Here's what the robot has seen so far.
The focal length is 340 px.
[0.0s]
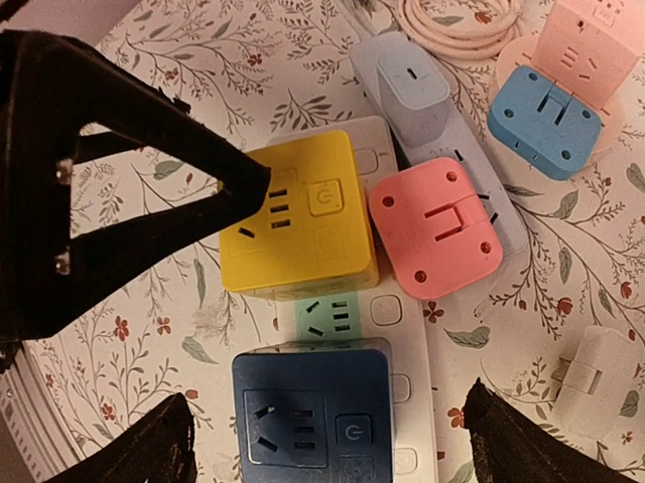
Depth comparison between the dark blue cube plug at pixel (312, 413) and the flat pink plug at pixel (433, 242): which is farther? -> The flat pink plug.
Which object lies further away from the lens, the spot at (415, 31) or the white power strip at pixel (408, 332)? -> The spot at (415, 31).
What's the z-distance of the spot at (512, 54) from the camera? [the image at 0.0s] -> Roughly 18.8 cm.
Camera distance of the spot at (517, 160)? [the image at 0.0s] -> Roughly 20.2 cm.
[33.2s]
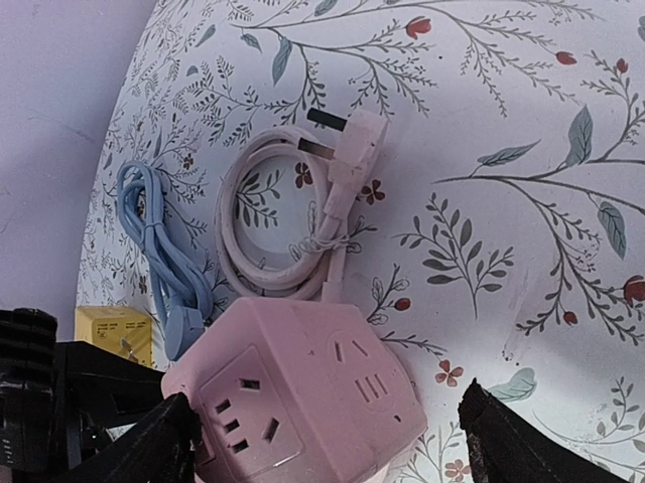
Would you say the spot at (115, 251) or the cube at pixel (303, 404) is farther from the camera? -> The spot at (115, 251).
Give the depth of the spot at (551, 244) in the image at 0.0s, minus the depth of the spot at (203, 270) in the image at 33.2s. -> -5.3 cm.
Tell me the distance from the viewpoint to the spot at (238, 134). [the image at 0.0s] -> Roughly 25.0 cm.
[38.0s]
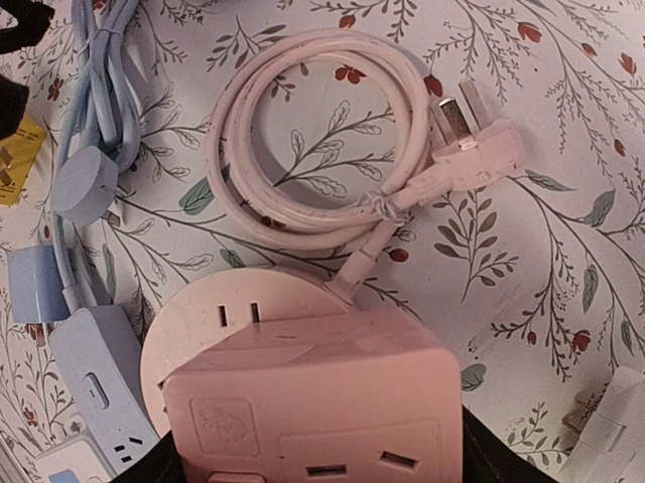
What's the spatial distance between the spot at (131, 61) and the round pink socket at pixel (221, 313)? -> Roughly 16.5 cm.
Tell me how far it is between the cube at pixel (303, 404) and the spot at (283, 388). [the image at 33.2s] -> Roughly 0.6 cm.
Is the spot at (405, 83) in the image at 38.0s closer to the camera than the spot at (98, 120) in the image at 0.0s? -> No.
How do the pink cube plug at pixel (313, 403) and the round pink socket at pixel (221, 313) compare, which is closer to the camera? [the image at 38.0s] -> The pink cube plug.
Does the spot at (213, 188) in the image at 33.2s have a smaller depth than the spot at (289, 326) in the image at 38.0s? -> No.
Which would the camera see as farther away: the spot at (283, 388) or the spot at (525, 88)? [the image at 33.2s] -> The spot at (525, 88).
